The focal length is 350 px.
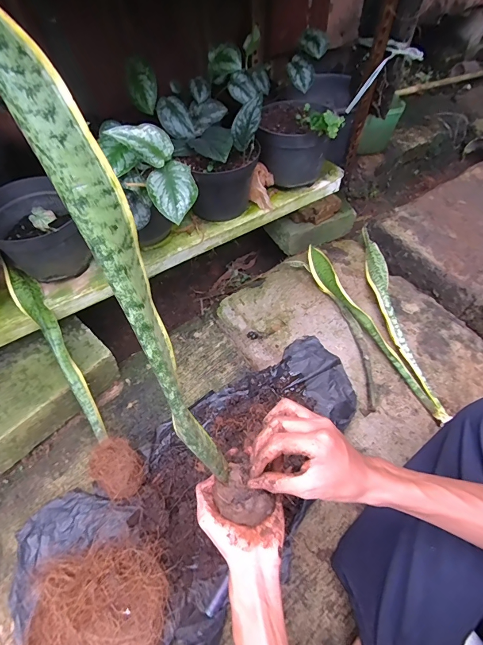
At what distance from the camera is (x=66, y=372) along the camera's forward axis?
1.879ft

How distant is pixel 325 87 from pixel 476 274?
2.510 ft

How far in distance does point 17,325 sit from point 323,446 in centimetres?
55.0

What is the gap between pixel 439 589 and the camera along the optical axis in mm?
403

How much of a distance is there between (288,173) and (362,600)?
77.1 centimetres

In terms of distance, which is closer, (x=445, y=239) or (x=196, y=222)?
(x=196, y=222)

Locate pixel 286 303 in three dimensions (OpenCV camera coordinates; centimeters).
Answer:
(10.7, -4.4, 82.3)

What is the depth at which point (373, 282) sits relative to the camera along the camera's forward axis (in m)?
0.840

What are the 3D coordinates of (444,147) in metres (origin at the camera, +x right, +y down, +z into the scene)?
(0.818, -0.704, 1.402)

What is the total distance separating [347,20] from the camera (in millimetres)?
1181

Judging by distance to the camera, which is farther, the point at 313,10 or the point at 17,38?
the point at 313,10

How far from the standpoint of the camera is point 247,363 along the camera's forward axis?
727mm

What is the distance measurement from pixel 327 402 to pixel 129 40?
0.949 metres

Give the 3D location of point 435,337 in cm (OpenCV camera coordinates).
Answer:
(43.0, 3.4, 77.2)

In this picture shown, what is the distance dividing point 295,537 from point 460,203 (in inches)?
41.05

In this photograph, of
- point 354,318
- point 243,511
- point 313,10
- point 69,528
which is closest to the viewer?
point 243,511

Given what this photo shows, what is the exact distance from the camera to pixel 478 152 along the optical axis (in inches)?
58.06

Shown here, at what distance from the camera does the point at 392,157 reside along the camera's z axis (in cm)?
129.9

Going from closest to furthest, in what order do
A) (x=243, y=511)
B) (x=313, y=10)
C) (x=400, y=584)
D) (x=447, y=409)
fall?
1. (x=243, y=511)
2. (x=400, y=584)
3. (x=447, y=409)
4. (x=313, y=10)

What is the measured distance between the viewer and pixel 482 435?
41.3cm

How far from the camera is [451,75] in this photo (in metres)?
1.753

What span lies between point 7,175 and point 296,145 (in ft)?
2.067
